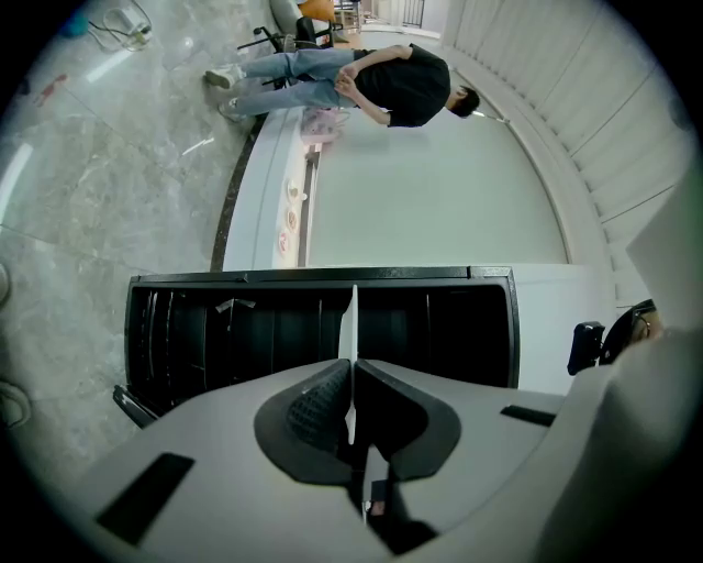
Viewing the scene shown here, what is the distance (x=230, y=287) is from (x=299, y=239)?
2.531 ft

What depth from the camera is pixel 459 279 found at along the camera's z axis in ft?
0.930

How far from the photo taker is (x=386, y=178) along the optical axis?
1.013 m

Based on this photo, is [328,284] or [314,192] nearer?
[328,284]

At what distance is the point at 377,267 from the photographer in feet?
0.938

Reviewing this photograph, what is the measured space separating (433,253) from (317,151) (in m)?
1.140

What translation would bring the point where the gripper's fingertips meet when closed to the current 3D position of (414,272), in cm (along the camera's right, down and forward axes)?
(10.4, -7.2, 17.4)

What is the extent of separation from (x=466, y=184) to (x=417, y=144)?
1.664 ft

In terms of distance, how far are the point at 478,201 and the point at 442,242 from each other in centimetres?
50.0

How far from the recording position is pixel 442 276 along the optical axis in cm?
28.4

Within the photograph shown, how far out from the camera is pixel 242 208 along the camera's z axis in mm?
785

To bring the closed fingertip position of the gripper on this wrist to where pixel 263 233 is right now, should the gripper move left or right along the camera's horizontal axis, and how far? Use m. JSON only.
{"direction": "left", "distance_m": 0.455}

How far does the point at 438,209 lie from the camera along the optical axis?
95.2 centimetres

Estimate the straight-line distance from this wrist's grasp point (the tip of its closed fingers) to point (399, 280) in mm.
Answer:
194

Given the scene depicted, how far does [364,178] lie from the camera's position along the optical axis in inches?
40.25

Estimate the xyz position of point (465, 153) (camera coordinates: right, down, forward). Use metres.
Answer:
(0.959, -1.096, 1.029)

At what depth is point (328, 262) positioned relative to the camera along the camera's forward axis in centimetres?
94.0

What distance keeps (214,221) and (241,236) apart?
0.200m

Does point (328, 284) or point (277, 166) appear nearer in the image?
point (328, 284)

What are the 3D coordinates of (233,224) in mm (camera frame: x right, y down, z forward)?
(-656, -319, 777)

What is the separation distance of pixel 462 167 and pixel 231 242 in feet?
5.542

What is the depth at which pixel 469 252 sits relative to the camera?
895 mm

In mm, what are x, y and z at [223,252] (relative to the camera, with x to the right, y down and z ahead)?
(-686, -161, 750)
